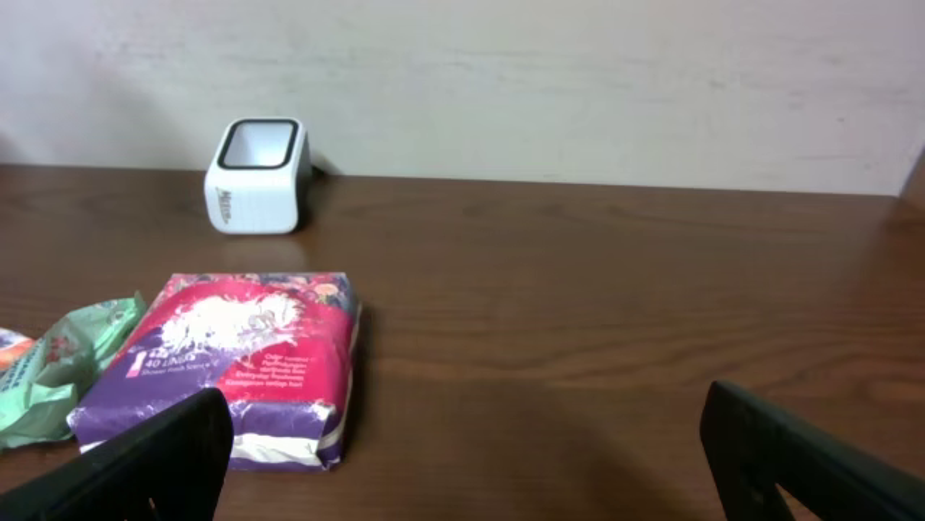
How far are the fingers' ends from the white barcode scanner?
42.1 cm
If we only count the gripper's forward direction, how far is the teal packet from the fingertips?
12.7 cm
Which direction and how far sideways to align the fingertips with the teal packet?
left: 22.2 cm
